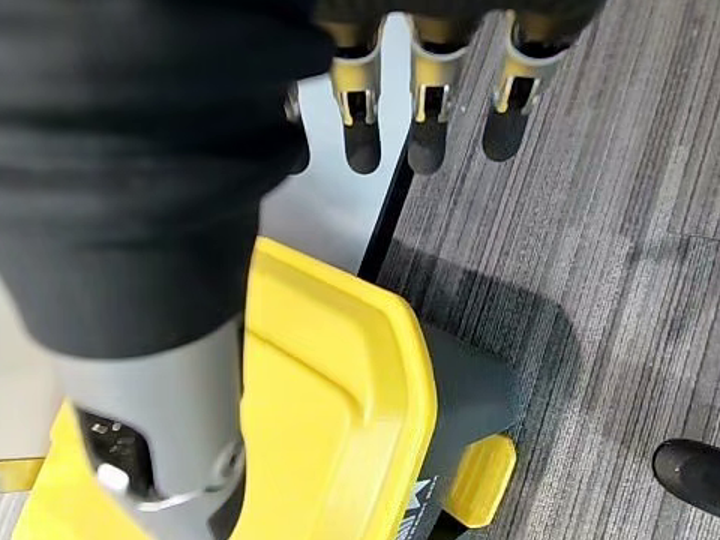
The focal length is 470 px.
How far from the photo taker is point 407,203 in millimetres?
738

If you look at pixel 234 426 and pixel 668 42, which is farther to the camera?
pixel 668 42

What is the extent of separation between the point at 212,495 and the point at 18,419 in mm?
386

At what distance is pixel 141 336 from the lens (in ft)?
0.196

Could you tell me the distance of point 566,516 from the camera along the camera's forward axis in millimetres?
551

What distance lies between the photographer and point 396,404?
26.2 centimetres

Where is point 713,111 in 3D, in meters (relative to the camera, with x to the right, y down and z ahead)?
(0.425, -0.191, 0.581)

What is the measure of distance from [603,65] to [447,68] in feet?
2.132

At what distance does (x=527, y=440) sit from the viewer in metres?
0.586

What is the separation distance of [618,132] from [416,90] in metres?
0.589

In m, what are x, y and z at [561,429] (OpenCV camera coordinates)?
(0.238, 0.188, 0.573)

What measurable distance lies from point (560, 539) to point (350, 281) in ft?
1.465

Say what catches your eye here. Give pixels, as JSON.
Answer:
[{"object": "can", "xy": [315, 477]}]

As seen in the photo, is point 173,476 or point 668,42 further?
point 668,42

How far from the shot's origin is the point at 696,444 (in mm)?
511

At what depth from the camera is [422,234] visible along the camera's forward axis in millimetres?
713

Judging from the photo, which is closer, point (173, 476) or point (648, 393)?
point (173, 476)

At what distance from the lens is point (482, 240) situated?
669 mm
